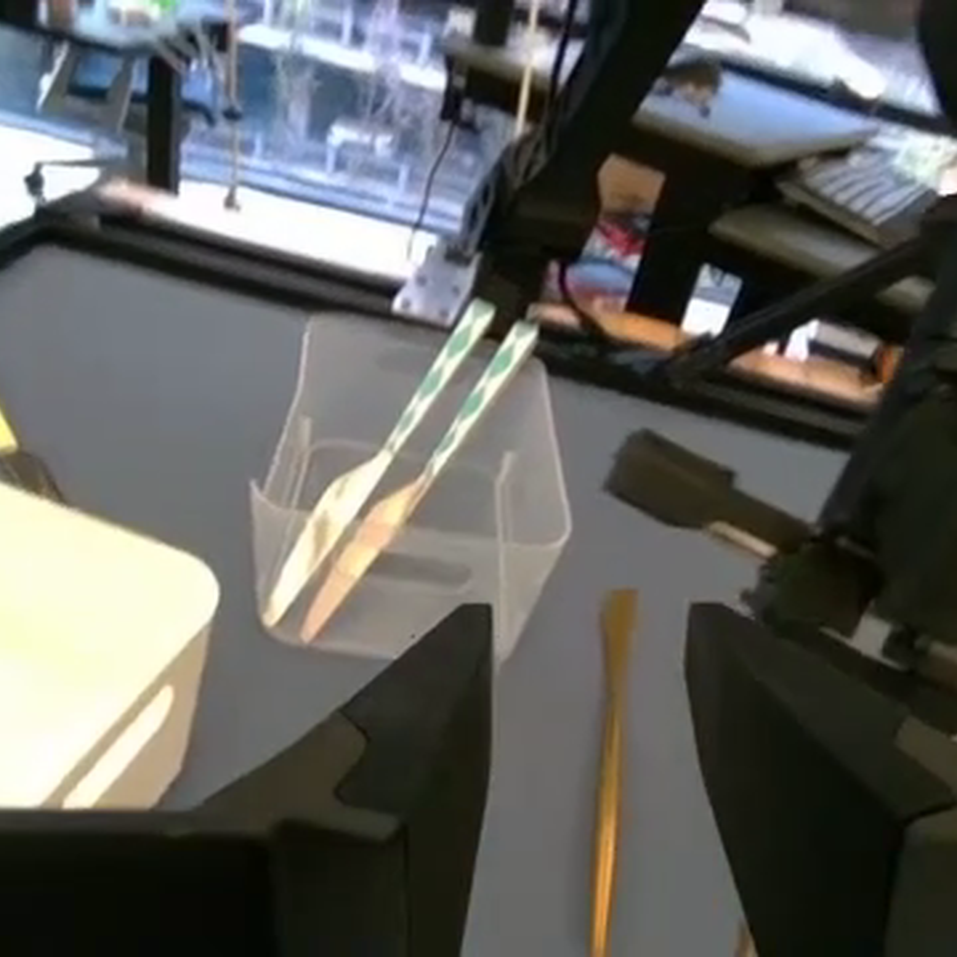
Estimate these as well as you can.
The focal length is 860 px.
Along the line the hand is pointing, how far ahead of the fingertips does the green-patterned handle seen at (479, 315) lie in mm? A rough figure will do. 417
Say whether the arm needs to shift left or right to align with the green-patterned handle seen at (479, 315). left
